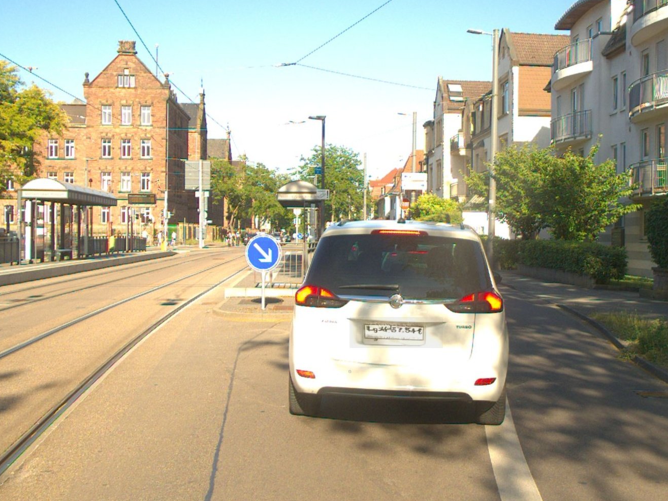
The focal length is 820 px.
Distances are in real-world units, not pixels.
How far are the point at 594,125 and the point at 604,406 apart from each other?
29108mm

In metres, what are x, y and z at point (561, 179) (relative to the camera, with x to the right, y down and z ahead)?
(8.00, -2.37, 28.55)

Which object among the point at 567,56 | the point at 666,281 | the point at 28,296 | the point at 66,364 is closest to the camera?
the point at 66,364

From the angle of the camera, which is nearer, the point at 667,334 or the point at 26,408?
the point at 26,408

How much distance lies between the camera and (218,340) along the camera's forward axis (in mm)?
11822

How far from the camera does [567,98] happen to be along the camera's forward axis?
38.3 metres

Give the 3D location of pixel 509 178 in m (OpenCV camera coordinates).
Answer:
(7.39, -2.89, 34.21)

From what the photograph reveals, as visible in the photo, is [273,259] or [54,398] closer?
[54,398]

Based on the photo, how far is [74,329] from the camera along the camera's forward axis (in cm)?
1321

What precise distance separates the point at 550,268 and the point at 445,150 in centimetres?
4041

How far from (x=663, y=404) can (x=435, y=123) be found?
6444cm

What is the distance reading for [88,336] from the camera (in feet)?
40.5

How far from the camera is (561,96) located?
39099 mm

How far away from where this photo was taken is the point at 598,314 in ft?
50.3

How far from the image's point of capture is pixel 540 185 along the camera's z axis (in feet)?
98.0

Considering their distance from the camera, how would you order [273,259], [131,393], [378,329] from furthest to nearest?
[273,259], [131,393], [378,329]

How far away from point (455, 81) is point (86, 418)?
213 feet

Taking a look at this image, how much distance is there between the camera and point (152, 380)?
8.63 m

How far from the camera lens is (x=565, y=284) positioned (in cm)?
2440

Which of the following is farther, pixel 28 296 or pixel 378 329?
pixel 28 296

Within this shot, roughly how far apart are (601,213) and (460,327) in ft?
77.9

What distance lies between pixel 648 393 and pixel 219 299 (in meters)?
12.0

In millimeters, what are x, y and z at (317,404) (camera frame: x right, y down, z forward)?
(-127, 1125, 6316)
